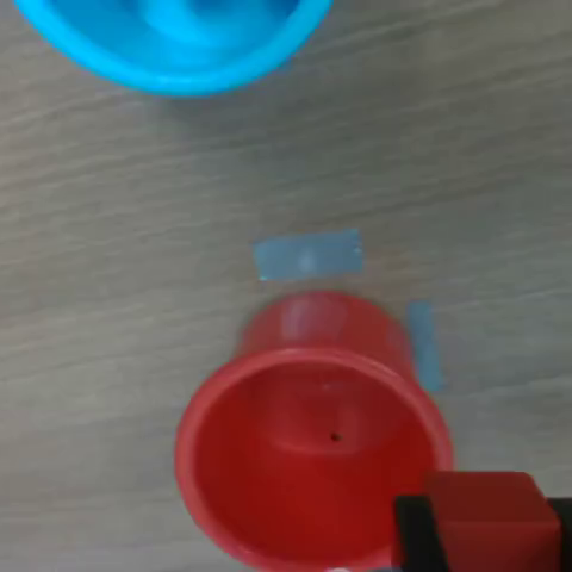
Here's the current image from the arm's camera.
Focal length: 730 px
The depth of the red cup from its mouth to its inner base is 69 millimetres.
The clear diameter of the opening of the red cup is 82 millimetres.
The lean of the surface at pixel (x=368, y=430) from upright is 76 deg.
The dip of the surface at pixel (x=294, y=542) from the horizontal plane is 85 deg.
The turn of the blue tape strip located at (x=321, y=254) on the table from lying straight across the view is 9 deg.
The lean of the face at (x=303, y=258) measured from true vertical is 90 deg.
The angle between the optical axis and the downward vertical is 22 deg.
